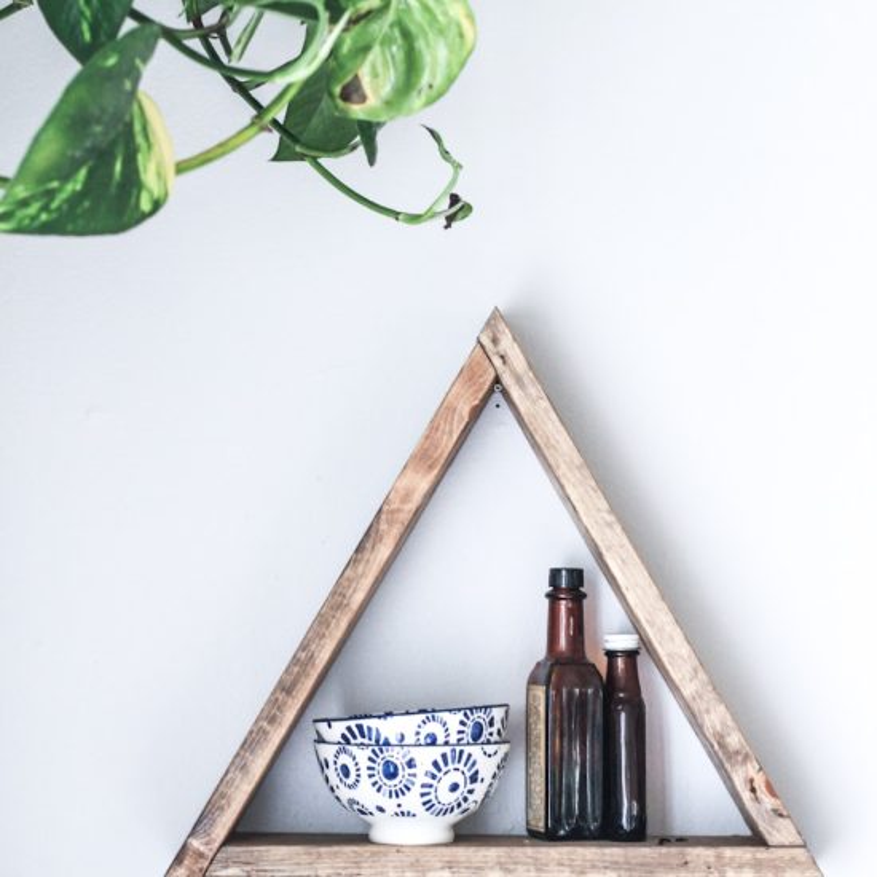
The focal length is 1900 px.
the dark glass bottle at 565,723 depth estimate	121cm
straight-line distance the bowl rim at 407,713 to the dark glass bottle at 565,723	10cm
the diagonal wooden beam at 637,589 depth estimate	120cm
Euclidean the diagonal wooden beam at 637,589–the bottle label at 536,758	13cm
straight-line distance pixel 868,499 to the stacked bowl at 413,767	38cm
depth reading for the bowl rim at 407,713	118cm
